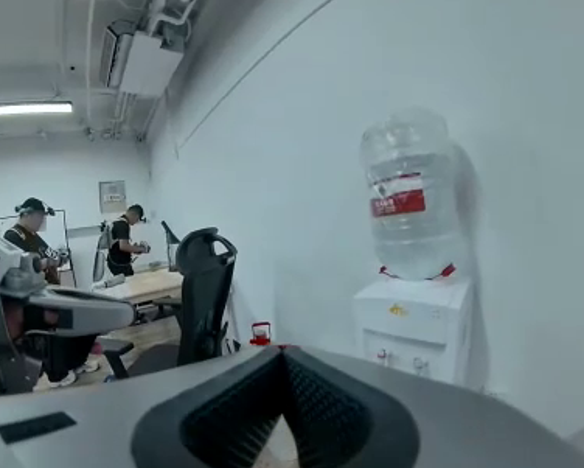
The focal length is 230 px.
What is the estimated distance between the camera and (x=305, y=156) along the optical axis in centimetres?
112.6

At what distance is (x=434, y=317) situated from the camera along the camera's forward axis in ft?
1.64

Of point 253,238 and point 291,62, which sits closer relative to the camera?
point 291,62

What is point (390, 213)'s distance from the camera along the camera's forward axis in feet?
1.97

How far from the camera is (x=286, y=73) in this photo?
44.79 inches

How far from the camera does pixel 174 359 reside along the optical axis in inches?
40.57

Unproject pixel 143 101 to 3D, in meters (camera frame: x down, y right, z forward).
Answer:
(-1.837, -2.072, 2.677)

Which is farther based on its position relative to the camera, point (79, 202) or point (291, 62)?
point (79, 202)

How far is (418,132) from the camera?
0.55 metres

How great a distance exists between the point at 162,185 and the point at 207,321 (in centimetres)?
281.1

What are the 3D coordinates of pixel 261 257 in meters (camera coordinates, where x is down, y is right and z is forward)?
(0.151, -0.194, 1.497)

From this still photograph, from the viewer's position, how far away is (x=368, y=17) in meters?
0.75

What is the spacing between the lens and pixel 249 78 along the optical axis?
4.546ft

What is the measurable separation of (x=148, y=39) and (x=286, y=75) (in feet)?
4.76

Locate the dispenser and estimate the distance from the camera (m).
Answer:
[412, 322], 0.539 m

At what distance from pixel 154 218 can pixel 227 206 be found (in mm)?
2622

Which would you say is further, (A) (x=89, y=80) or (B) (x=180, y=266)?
(A) (x=89, y=80)

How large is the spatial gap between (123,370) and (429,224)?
1.11m
